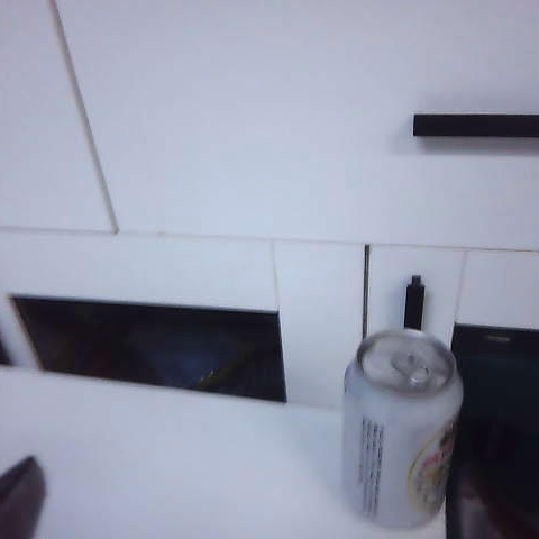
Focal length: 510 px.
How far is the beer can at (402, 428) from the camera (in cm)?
27.6
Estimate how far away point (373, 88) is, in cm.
31.4
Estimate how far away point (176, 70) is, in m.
0.328
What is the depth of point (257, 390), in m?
0.488
